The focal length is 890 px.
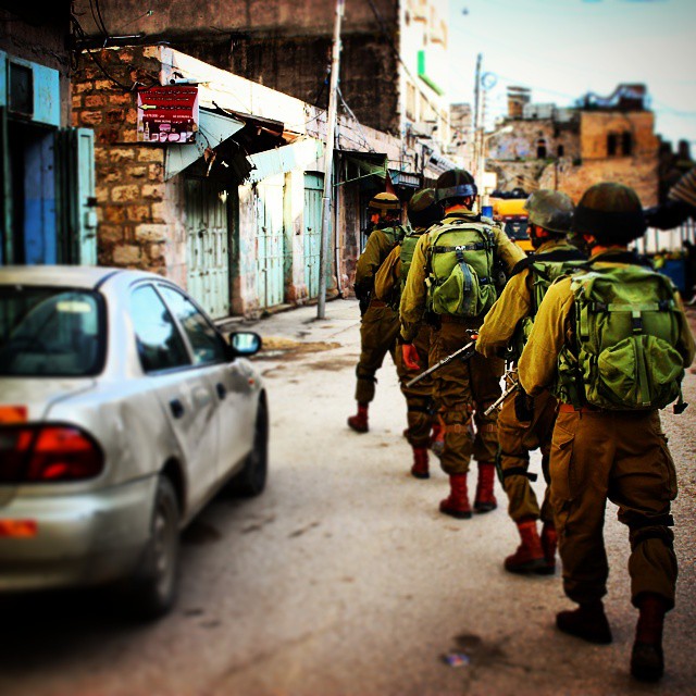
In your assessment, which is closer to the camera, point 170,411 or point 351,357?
point 170,411

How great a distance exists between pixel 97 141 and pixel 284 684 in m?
10.9

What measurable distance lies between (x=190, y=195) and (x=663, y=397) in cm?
1104

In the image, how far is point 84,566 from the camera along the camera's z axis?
2.93 m

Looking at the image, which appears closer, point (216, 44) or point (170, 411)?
point (170, 411)

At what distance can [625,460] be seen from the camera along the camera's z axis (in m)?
3.67

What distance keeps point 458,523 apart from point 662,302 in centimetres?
217

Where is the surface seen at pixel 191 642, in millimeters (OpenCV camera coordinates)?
(-594, 1119, 3389)

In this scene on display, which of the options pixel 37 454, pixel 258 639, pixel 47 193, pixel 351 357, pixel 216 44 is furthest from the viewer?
pixel 216 44

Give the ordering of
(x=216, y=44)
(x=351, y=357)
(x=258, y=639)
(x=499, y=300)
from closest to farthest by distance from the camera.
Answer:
(x=258, y=639) < (x=499, y=300) < (x=351, y=357) < (x=216, y=44)

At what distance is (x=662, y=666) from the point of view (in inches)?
136

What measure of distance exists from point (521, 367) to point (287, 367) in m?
7.32

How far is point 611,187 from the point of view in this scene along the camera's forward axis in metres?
3.87

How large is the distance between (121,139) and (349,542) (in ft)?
30.4

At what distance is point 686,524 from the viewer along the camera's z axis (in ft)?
17.8

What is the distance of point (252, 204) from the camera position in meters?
16.1

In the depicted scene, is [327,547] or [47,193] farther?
[47,193]

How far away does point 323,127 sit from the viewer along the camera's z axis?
19.6m

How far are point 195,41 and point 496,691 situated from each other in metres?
19.0

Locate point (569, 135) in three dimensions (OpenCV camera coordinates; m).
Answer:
(17.81, -17.11, 71.69)

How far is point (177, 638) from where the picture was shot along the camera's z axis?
339 cm

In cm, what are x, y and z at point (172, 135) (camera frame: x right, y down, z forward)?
(-239, -290, 1214)

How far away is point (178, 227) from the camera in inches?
512
